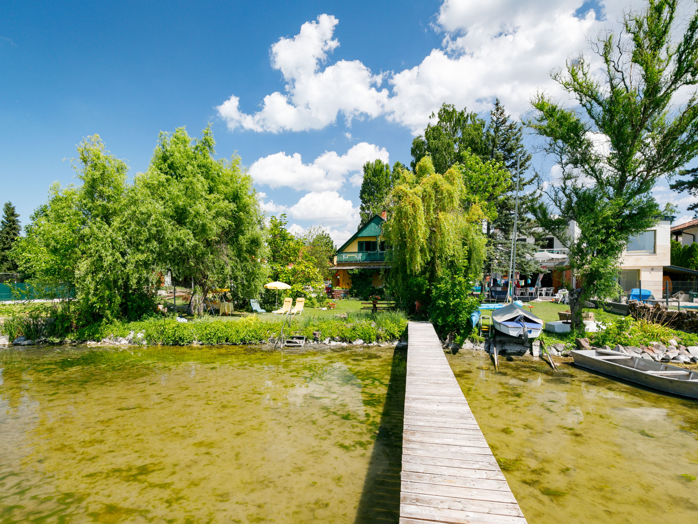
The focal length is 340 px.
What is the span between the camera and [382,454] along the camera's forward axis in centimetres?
605

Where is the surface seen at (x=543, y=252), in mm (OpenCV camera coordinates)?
(19198, -925, 33500)

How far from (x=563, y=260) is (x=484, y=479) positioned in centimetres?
2517

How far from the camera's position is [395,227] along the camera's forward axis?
1529 cm

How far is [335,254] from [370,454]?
2761cm

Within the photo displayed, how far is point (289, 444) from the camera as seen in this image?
645 centimetres

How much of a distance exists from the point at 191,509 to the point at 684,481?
24.5 ft

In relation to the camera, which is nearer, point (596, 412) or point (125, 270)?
point (596, 412)

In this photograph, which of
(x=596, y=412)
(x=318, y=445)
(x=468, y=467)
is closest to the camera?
(x=468, y=467)

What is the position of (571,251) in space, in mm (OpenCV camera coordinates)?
(8804, -426, 13453)

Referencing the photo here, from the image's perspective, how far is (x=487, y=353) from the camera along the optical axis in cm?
1317

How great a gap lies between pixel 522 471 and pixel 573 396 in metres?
4.54

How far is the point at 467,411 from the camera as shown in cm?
568

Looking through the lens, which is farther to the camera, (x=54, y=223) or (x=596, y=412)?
(x=54, y=223)

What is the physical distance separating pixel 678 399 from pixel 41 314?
24.2 m

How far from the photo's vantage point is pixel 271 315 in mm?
18688

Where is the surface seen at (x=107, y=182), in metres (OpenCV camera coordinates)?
(-10.75, -3.55, 15.08)

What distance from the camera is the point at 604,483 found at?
5.25 meters

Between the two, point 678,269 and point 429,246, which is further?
point 678,269

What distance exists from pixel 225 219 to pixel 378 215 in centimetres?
1613

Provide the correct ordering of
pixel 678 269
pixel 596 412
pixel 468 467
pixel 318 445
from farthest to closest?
pixel 678 269
pixel 596 412
pixel 318 445
pixel 468 467

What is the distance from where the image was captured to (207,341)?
14.9 meters

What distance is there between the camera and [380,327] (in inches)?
580
